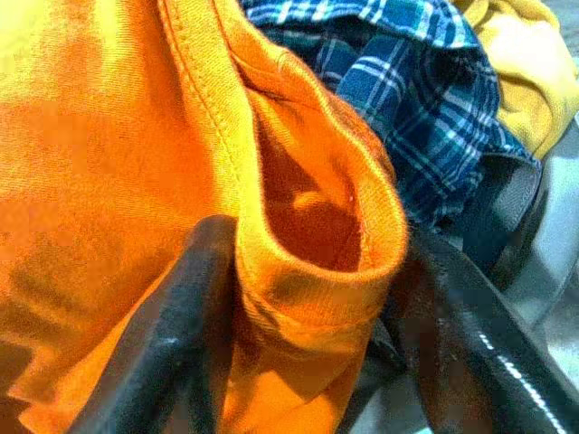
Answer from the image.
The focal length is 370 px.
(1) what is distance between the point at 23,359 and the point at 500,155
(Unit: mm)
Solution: About 194 mm apart.
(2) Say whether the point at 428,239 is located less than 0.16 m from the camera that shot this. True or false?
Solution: True
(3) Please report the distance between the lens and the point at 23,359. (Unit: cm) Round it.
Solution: Approximately 11 cm.
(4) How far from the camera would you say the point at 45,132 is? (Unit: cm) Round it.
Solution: Maybe 9 cm.
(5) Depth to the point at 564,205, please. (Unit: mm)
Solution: Looks like 152 mm.
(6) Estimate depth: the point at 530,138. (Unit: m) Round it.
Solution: It's about 0.17 m away.
